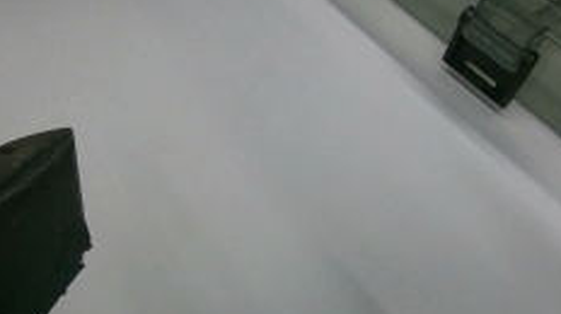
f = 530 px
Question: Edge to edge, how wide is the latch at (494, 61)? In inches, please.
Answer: 1 inch

